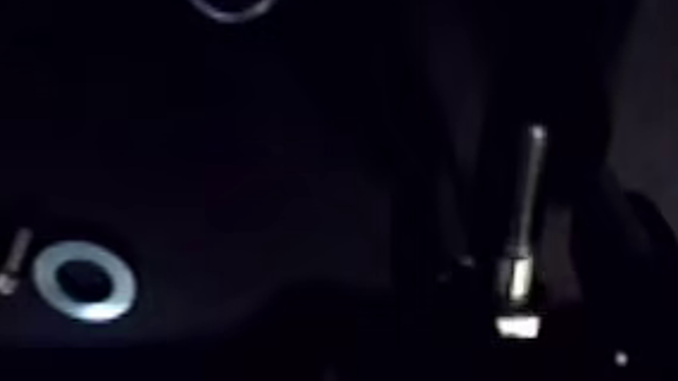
**Does a 4.4 cm opening suffice to grasp the silver washer located at [70, 251] across its width?**
yep

